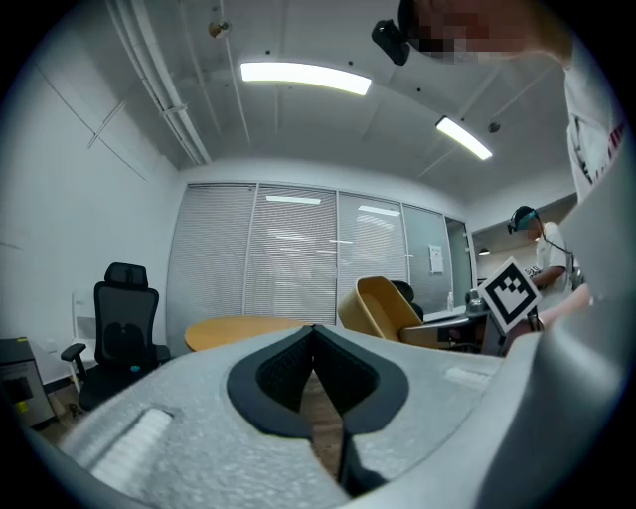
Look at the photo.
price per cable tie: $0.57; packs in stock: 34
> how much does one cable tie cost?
$0.57 each
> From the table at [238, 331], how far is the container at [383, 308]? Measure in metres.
1.12
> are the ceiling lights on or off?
they're on and glowing bright white.
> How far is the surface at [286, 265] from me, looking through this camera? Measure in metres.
1.74
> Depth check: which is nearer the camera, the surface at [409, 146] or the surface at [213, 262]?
surface at [213, 262]
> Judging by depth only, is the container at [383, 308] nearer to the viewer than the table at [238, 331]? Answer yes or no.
yes
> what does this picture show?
it's a fisheye view of an office-like room seen past a gripper's black fingers, with a mesh office chair, a tan bin, glass partitions with blinds and a couple of people on the right.
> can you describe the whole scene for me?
a wide-angle camera looks over a grey gripper with black fingers into a white room with bright ceiling lights. there's a black office chair on the left, a rounded wooden tabletop and a tan bin in the middle, and glass panels with blinds along the back. on the right, one person leans in close to the camera and another in a cap is further back, near a black and white square marker.
